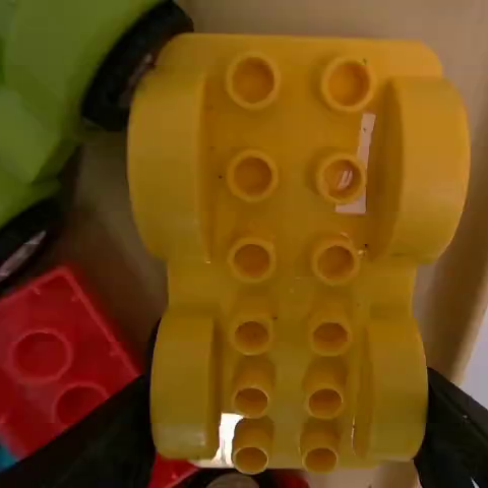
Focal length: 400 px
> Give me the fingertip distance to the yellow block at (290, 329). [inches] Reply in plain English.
The separation between the fingertips and the yellow block at (290, 329) measures 0.8 in.
